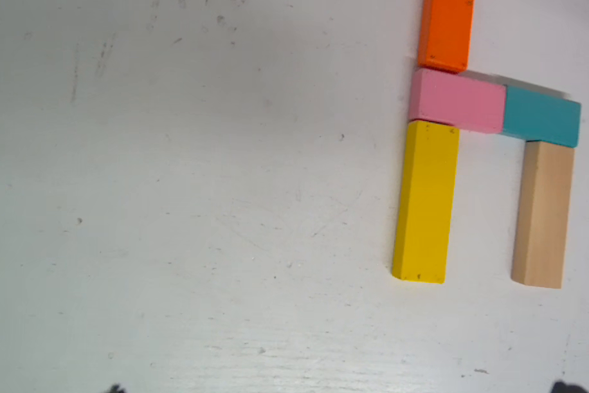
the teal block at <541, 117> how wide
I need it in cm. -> 2.9 cm
